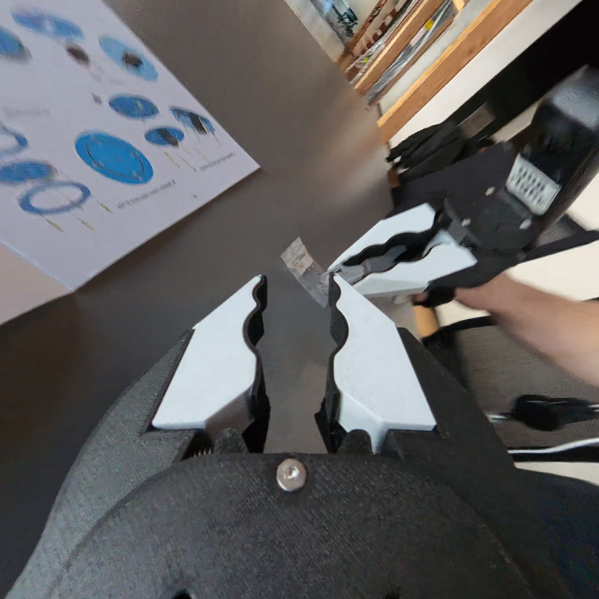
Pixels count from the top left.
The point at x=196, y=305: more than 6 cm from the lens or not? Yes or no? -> Yes.
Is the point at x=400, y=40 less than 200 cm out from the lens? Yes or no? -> No.
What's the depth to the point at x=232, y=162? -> About 24 cm.
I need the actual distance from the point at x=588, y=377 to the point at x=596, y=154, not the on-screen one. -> About 26 cm.
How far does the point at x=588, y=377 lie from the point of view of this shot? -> About 27 cm.
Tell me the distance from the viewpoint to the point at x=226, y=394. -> About 7 cm.
